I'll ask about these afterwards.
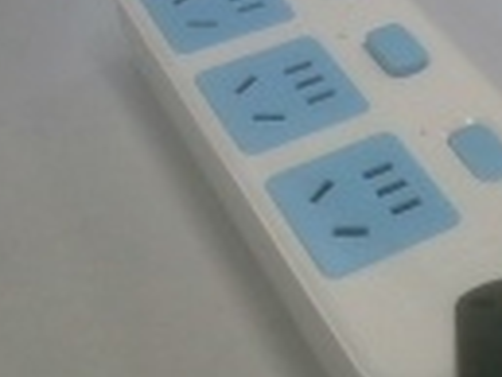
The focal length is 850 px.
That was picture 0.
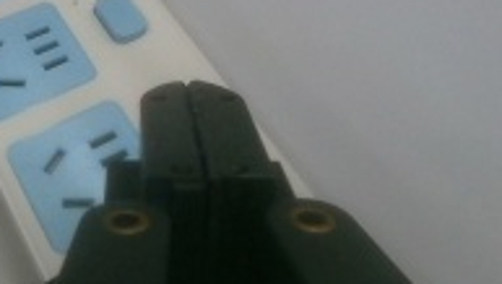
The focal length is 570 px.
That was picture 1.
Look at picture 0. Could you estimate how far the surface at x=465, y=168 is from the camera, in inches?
7.7
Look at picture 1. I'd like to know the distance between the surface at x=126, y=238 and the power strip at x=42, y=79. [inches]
4.0
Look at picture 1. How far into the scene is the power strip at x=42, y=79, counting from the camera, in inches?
6.1
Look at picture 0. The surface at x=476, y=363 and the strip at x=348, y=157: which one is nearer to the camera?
surface at x=476, y=363
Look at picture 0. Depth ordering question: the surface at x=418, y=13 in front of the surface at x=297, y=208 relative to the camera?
No.
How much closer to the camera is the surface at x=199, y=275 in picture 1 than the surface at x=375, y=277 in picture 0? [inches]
3.7
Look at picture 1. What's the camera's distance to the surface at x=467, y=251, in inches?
7.6
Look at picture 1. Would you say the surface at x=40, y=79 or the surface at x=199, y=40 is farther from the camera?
surface at x=199, y=40
